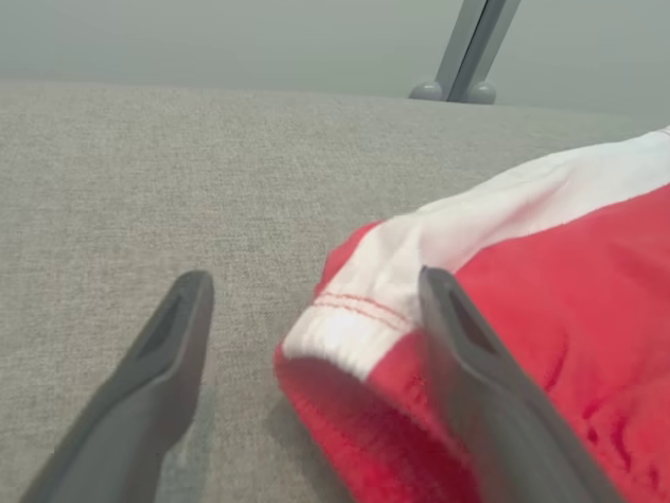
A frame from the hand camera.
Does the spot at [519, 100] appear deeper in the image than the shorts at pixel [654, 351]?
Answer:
yes
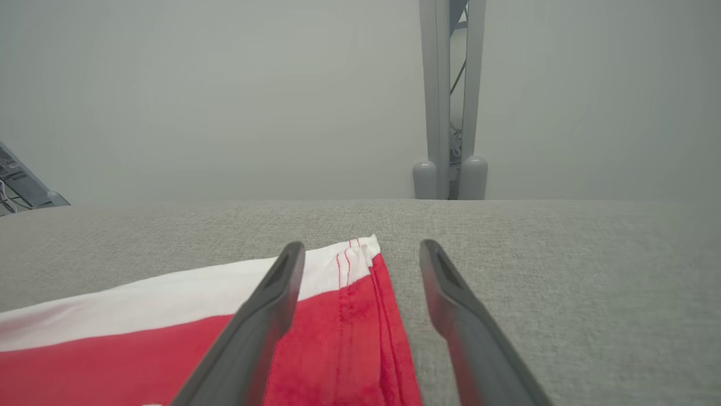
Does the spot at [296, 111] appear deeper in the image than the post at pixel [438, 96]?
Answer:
yes
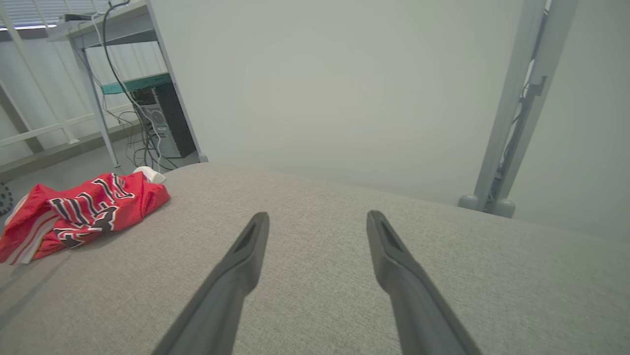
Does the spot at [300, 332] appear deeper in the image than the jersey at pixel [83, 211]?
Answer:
no
